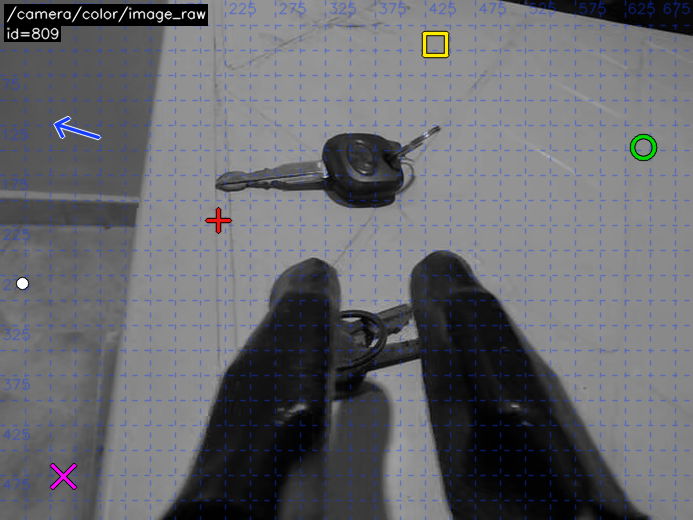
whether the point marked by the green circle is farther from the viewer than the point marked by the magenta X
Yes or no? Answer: No.
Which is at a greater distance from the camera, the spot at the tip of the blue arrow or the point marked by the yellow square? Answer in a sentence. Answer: The more distant is the spot at the tip of the blue arrow.
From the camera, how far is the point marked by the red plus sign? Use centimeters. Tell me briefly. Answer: Roughly 15.8 cm.
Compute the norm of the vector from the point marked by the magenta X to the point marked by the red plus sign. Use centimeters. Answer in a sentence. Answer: It's about 80.2 cm.
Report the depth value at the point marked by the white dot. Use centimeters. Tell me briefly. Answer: 87.1 cm.
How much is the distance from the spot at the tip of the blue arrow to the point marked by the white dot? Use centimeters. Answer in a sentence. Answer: It comes to 32.2 cm.
